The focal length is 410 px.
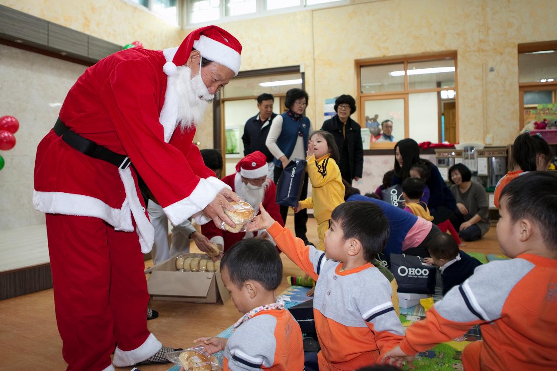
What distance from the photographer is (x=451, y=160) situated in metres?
6.75

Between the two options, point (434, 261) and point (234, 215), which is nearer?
point (234, 215)

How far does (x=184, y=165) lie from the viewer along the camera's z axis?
1.50 meters

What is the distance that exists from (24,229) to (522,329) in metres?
5.72

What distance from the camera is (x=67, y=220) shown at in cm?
155

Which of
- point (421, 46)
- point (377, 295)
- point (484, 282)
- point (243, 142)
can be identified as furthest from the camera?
point (421, 46)

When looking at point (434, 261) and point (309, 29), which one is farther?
point (309, 29)

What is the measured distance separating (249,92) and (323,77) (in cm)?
179

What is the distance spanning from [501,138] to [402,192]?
420 cm

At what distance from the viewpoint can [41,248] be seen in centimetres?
382

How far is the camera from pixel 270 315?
1.34m

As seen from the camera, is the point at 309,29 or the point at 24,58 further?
the point at 309,29

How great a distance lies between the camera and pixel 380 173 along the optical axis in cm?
748

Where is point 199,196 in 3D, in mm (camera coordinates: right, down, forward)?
(-283, 39, 1471)

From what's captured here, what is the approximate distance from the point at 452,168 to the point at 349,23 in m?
3.63

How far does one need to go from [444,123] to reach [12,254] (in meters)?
7.05

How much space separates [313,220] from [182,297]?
15.8 ft

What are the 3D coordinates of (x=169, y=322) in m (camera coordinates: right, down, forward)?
(-0.67, 0.84, 2.51)

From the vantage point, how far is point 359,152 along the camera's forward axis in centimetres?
481

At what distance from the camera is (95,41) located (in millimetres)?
6465

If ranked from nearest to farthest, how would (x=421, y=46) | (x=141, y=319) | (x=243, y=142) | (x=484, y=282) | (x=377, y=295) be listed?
(x=484, y=282), (x=377, y=295), (x=141, y=319), (x=243, y=142), (x=421, y=46)

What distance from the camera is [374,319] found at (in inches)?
56.5

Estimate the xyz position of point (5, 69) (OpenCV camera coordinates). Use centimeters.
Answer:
(-363, -154, 543)
